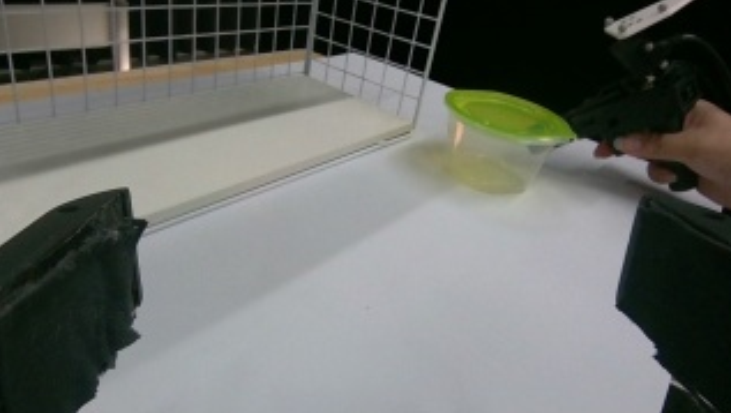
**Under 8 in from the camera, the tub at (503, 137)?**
No

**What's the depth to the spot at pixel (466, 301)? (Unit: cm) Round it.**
The camera is 31 cm from the spot at pixel (466, 301).

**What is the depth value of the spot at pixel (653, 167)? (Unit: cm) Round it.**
Close to 48 cm.

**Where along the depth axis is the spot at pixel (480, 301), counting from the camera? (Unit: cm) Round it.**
Estimated at 31 cm.

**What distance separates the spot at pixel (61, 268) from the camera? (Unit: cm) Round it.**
About 7 cm from the camera.

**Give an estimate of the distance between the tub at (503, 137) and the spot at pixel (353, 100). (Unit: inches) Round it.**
approx 8 in

